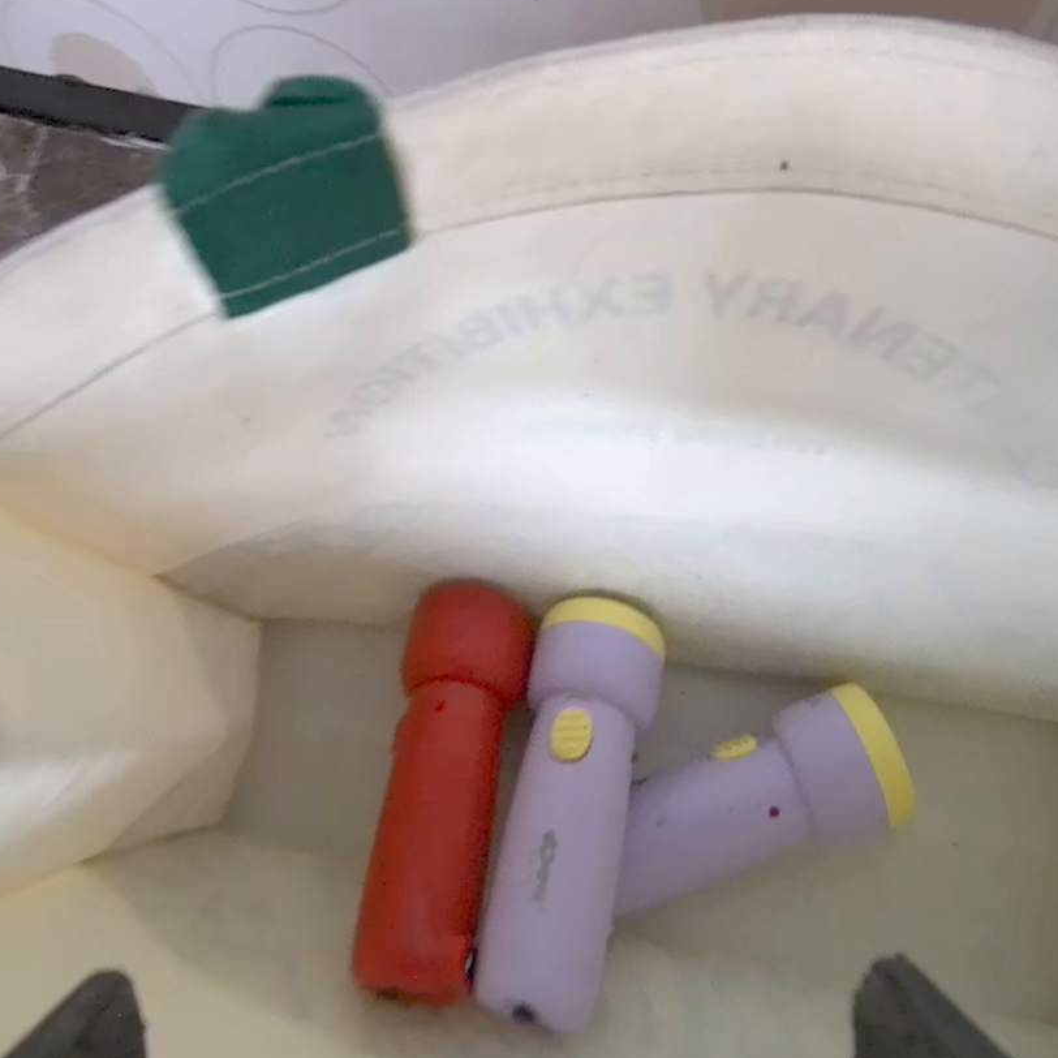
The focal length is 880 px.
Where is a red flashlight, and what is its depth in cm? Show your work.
Location: (469, 644)
Edges: (389, 782), (494, 801)
Size in the image = √((494 − 389)² + (801 − 782)²) = 107 px
Real size ≈ 3.4 cm
Depth = focal length × real size / size in the image = 880 × 3.4 / 107 = 28.0 cm
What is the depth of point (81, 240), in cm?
14.0
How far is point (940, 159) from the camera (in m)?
0.157
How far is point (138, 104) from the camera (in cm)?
42.9
